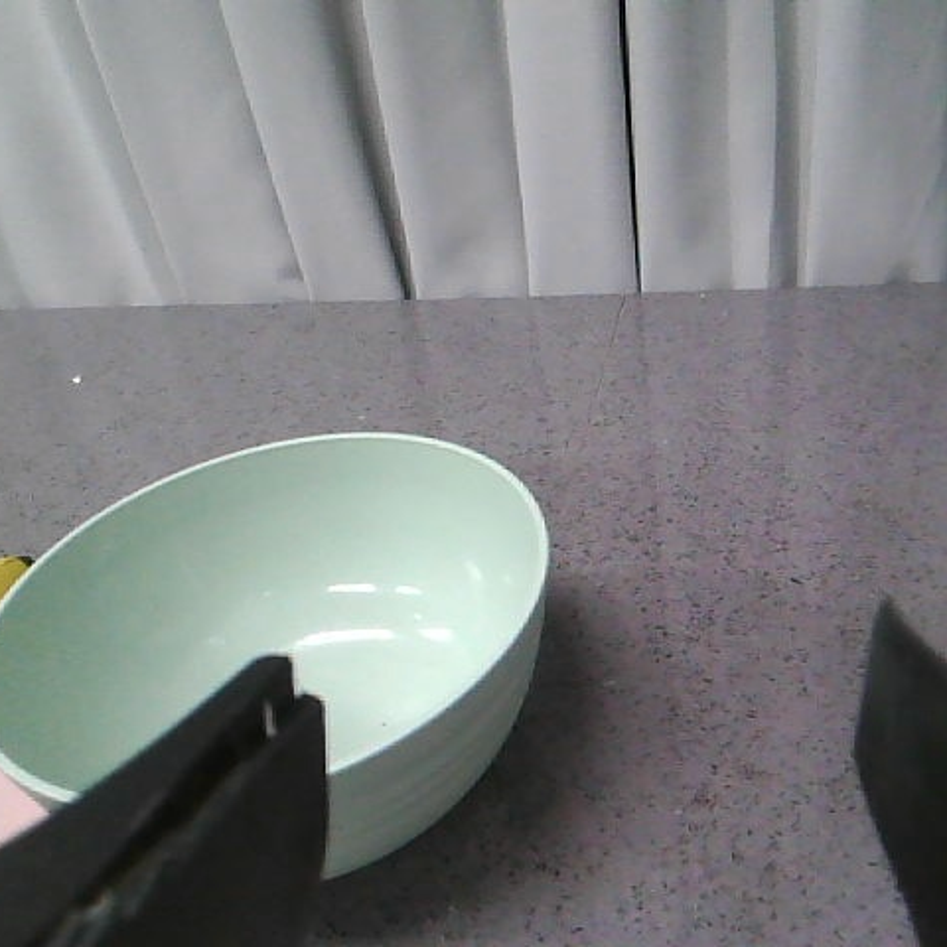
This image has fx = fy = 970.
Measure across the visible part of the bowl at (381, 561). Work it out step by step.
Physical span ~ 19.4 cm
Opposite edges: (30, 569), (523, 694)
Span in the image = sqrt((523 - 30)**2 + (694 - 569)**2) = 509 px
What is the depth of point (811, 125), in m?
0.698
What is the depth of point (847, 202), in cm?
72.0
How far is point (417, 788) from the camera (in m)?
0.298
